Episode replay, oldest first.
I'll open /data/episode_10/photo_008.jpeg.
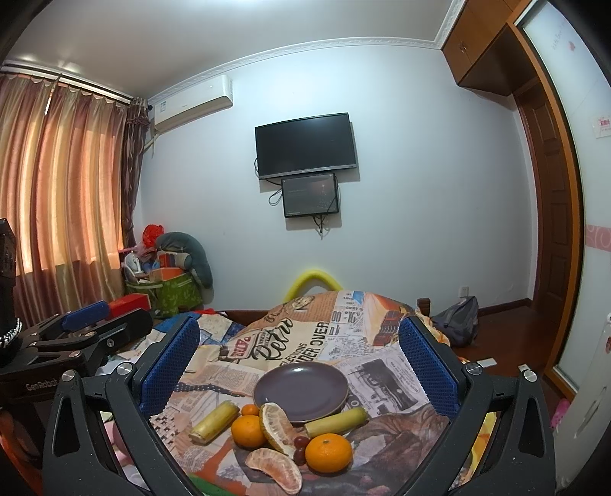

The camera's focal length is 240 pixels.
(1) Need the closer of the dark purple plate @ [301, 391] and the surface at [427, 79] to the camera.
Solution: dark purple plate @ [301, 391]
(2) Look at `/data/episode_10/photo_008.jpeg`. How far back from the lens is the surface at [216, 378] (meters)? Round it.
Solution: 0.5
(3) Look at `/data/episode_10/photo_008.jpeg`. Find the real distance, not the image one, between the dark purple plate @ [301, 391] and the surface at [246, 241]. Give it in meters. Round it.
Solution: 1.5
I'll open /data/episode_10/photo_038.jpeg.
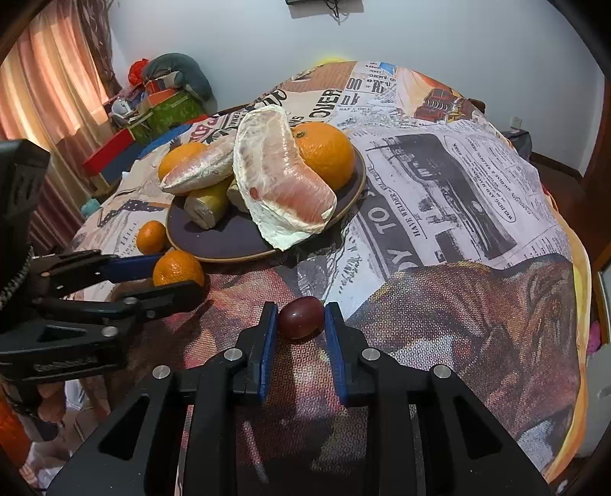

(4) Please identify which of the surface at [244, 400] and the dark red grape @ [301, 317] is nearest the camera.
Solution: surface at [244, 400]
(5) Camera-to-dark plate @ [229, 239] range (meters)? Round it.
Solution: 0.2
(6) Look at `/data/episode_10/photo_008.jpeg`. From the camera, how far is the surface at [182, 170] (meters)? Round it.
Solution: 1.9
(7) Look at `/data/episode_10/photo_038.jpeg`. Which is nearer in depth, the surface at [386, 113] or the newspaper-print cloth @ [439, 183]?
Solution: newspaper-print cloth @ [439, 183]
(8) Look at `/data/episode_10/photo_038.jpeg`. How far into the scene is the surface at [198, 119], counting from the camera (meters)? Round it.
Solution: 0.9
